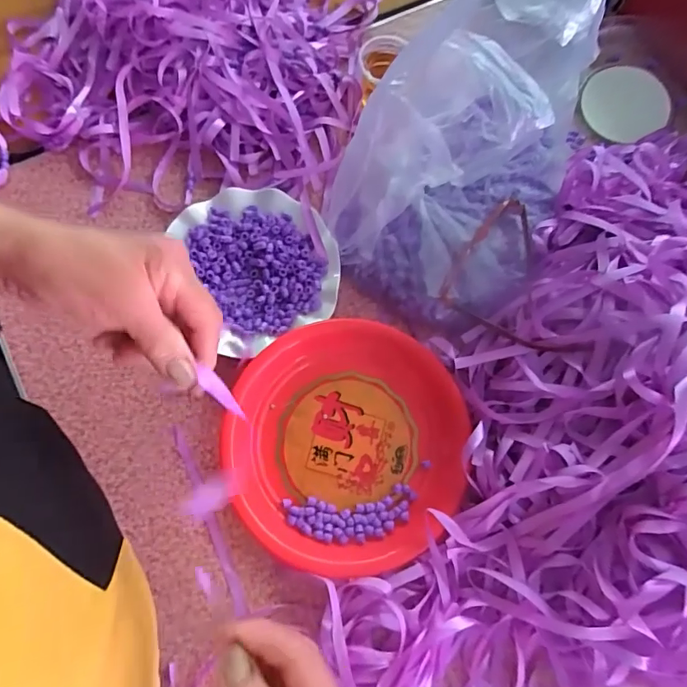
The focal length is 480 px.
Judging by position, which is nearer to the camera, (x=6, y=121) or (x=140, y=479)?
(x=140, y=479)

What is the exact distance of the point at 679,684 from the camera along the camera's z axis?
40.6 centimetres

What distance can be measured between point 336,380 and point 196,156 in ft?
0.987

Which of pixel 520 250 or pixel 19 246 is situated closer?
pixel 19 246

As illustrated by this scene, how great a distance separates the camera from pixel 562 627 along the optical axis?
1.290ft

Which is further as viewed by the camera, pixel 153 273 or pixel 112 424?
pixel 112 424

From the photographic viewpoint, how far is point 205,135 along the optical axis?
53.2cm

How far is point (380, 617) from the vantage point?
422mm

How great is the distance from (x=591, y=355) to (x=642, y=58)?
424 millimetres

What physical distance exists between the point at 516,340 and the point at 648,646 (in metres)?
0.268

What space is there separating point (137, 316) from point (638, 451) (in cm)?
38.0

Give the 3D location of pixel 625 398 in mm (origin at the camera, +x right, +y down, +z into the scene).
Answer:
(236, 46, 405)

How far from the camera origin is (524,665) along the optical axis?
418 mm

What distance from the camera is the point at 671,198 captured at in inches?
19.40

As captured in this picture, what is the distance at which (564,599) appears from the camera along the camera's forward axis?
0.419 m

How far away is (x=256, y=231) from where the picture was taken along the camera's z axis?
0.504 meters

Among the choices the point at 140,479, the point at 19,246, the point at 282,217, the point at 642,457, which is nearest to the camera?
the point at 19,246

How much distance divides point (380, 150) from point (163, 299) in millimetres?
261

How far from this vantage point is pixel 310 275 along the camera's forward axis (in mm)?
500

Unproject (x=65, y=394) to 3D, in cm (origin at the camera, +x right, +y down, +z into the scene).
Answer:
(-27.9, 5.1, 48.0)

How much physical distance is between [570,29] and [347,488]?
39.1 cm

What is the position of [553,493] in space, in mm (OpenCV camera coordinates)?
(182, 130, 418)

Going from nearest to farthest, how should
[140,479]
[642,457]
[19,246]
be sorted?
1. [19,246]
2. [642,457]
3. [140,479]
